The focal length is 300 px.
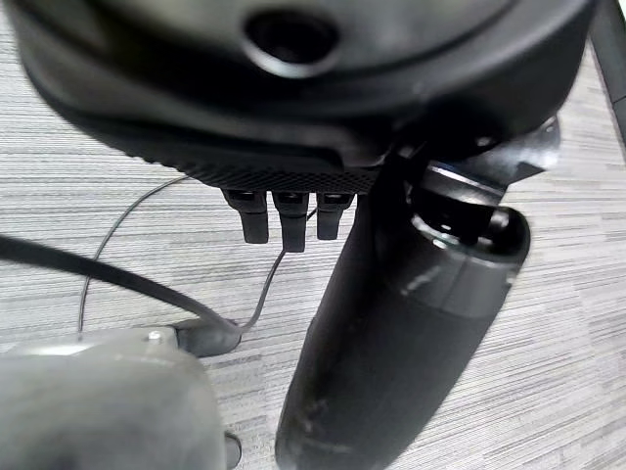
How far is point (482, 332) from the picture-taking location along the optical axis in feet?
0.198

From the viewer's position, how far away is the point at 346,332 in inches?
2.59

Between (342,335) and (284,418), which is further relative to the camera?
(284,418)

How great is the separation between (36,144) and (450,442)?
0.952 metres

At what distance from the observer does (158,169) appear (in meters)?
0.545

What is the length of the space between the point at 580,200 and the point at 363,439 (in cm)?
115.8

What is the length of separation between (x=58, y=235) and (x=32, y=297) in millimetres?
101

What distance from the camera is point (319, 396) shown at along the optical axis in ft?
0.245

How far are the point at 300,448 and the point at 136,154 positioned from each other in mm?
87

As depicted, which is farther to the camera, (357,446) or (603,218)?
(603,218)

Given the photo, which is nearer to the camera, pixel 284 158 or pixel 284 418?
pixel 284 158

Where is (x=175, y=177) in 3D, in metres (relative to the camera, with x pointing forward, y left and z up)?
(0.551, 0.278, 0.130)

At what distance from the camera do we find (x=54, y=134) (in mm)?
505

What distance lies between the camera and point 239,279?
553mm

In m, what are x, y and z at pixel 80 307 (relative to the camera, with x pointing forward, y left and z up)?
(0.478, 0.392, -0.095)

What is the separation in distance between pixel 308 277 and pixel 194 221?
0.238m

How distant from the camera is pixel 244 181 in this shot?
0.082 meters

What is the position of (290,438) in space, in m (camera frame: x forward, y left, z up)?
(0.090, 0.011, -0.057)

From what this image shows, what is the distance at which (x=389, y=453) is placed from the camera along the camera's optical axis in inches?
2.91

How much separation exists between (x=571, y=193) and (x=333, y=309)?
1.133 m

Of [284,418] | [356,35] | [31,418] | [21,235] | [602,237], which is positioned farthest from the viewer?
[602,237]

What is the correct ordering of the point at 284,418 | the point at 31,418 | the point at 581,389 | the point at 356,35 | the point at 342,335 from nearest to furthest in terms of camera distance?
the point at 356,35, the point at 342,335, the point at 284,418, the point at 31,418, the point at 581,389

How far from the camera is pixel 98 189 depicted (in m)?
0.512
